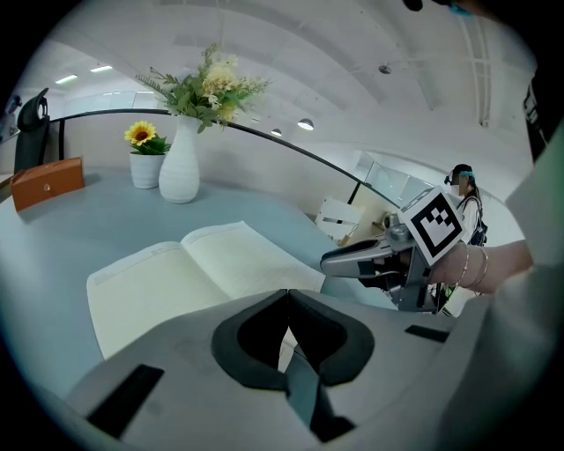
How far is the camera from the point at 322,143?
4.24 metres

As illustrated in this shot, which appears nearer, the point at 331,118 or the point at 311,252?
the point at 311,252

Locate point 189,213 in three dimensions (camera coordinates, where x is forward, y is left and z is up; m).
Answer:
(0.258, 0.211, 0.025)

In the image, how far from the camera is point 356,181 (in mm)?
846

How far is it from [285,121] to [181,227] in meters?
5.21

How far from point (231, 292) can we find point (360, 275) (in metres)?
0.17

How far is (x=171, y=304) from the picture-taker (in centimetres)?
9.7

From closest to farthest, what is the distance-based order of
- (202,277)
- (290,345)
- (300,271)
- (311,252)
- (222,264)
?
1. (290,345)
2. (202,277)
3. (222,264)
4. (300,271)
5. (311,252)

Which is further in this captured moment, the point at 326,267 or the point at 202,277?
the point at 326,267

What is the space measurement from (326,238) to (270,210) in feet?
0.67

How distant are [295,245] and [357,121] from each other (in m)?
4.82

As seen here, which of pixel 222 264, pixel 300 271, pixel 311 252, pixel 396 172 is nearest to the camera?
pixel 222 264

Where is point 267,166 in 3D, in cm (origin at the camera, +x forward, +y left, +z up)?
(58.0, 7.8, 27.0)

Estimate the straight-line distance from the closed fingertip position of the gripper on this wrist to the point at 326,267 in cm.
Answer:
9.8

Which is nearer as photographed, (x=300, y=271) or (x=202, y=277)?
(x=202, y=277)

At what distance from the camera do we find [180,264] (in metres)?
0.14

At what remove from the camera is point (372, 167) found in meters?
4.21

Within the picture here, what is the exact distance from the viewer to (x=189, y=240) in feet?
0.60

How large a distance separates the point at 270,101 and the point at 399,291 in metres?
5.44

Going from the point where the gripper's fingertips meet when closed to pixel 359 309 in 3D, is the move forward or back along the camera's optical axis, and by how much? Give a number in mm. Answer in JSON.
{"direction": "back", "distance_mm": 47}

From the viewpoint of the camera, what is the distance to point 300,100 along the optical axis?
331.5cm

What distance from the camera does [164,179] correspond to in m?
0.23

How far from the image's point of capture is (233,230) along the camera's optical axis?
0.26m

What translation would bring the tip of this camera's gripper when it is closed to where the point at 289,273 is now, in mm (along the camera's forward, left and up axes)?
(106, 0, -29)

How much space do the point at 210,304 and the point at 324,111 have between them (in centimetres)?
523.8

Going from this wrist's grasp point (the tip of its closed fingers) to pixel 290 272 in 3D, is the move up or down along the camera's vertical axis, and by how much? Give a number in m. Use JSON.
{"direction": "down", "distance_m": 0.028}

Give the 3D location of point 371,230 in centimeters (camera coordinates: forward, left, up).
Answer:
(124.7, -90.5, -5.7)
